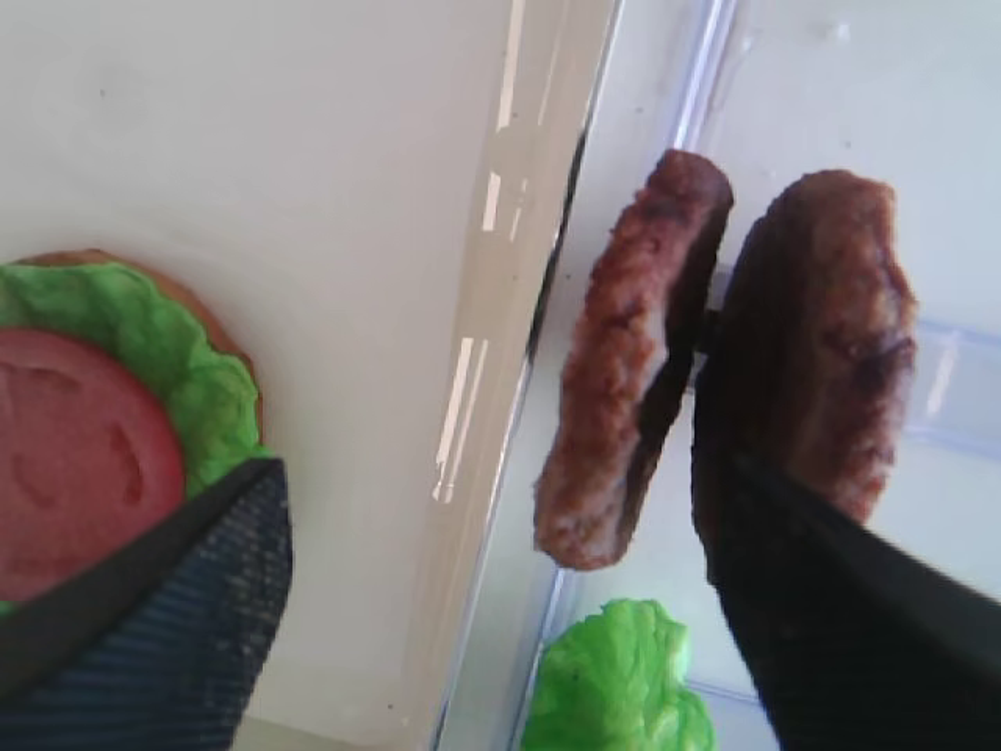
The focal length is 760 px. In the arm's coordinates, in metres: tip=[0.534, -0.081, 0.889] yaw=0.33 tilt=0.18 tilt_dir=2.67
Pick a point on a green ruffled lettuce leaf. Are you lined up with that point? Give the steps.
Green ruffled lettuce leaf: at (610, 689)
Spot straight below the gripper: (543, 351)
Gap right in the image ~ 0.023 m
Gap up in the image ~ -0.096 m
Image right, in the arm's axes = (cos(yaw), sin(yaw)) = (cos(0.33), sin(0.33)) = (0.946, 0.324)
Image up, in the arm's axes = (-sin(yaw), cos(yaw)) = (-0.324, 0.946)
Move = gap right * image right + gap up * image up = 0.023 * (0.946, 0.324) + (-0.096) * (-0.324, 0.946) = (0.053, -0.083) m
Goal = tip + move = (0.534, -0.081) + (0.053, -0.083) = (0.587, -0.164) m
Distance to move = sqrt(0.053**2 + (-0.083)**2) = 0.098 m
Lined up (within 0.02 m)? 0.098 >= 0.02, so no
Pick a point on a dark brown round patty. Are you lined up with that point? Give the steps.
Dark brown round patty: at (804, 382)
Spot straight below the gripper: (543, 351)
Gap right in the image ~ 0.049 m
Gap up in the image ~ 0.019 m (measured parallel to the ground, though from here the point appears below the landing spot)
Image right, in the arm's axes = (cos(yaw), sin(yaw)) = (cos(0.33), sin(0.33)) = (0.946, 0.324)
Image up, in the arm's axes = (-sin(yaw), cos(yaw)) = (-0.324, 0.946)
Move = gap right * image right + gap up * image up = 0.049 * (0.946, 0.324) + 0.019 * (-0.324, 0.946) = (0.040, 0.034) m
Goal = tip + move = (0.534, -0.081) + (0.040, 0.034) = (0.574, -0.047) m
Distance to move = sqrt(0.040**2 + 0.034**2) = 0.052 m
Lined up (within 0.02 m)? 0.052 >= 0.02, so no
